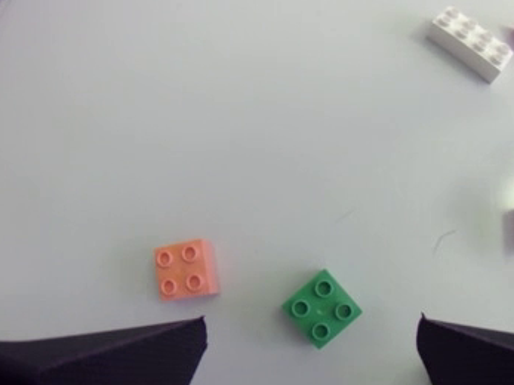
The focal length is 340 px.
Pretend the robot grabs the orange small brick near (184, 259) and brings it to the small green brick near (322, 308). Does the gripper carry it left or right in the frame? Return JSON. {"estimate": "right"}
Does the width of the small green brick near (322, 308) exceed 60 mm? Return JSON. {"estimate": false}
